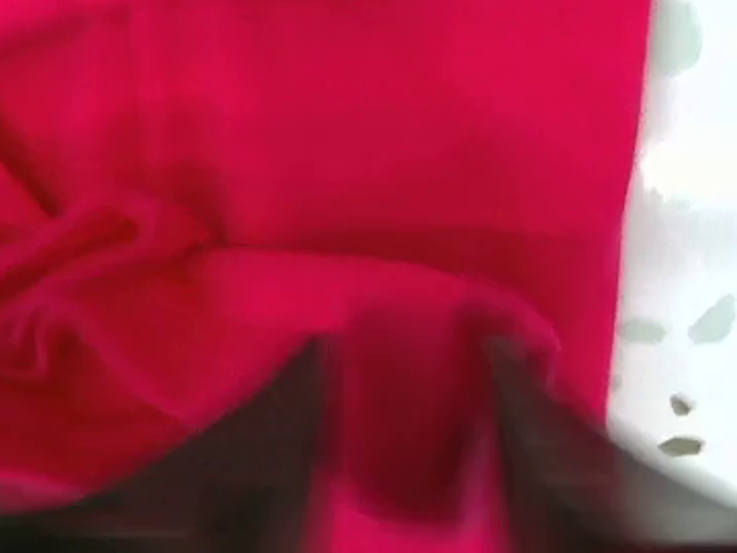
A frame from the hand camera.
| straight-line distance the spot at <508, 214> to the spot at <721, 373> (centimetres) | 6.8 |
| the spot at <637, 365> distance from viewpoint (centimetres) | 19.4 |
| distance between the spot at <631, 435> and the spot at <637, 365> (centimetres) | 2.0 |
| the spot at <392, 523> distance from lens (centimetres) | 20.0 |
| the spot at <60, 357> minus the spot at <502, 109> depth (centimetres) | 3.6 |
